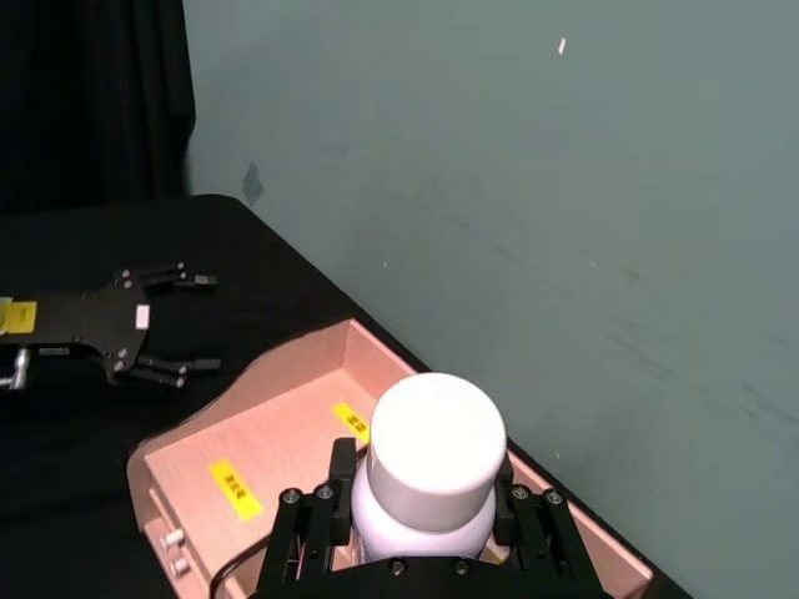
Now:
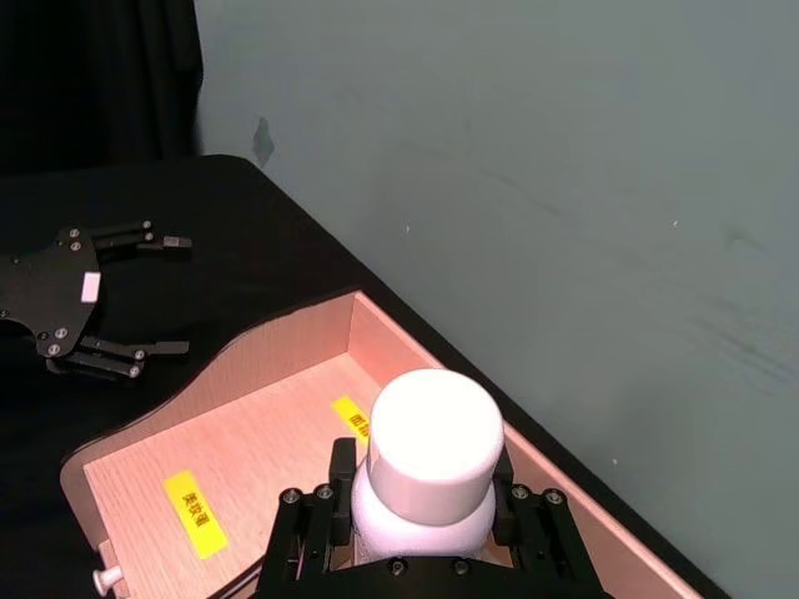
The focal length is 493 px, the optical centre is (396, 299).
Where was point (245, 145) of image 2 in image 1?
[235, 186]
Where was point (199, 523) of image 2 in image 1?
[238, 496]
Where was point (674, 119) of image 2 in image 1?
[587, 190]
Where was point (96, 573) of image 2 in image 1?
[162, 535]
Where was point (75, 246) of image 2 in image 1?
[127, 284]
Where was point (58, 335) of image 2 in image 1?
[120, 354]
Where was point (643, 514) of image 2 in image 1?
[580, 496]
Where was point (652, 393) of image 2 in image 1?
[582, 397]
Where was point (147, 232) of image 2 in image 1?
[182, 272]
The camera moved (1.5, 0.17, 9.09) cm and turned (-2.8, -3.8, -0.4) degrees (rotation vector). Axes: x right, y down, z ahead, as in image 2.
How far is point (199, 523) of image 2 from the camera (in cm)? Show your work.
Same point in image 1: (238, 496)
Lens distortion: small
Without the rotation = (238, 496) rotated by (2.8, 3.8, 0.4) degrees = (275, 464)
Shift in x = 275 - 199 = 76 px
Pixels from centre = 275 - 396 = -121 px
Depth = (focal length * move right - pixels from centre * move ahead) / shift = (493 * 1.5 - (-121) * 9.09) / 76 = (739.5 - (-1099.89)) / 76 = 1839.39 / 76 = 24.2 cm
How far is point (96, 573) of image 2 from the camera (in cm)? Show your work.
Same point in image 1: (162, 535)
Lens distortion: small
Without the rotation = (162, 535) rotated by (2.8, 3.8, 0.4) degrees = (204, 498)
Shift in x = 204 - 96 = 108 px
Pixels from centre = 204 - 396 = -192 px
Depth = (focal length * move right - pixels from centre * move ahead) / shift = (493 * 1.5 - (-192) * 9.09) / 108 = (739.5 - (-1745.28)) / 108 = 2484.78 / 108 = 23.0 cm
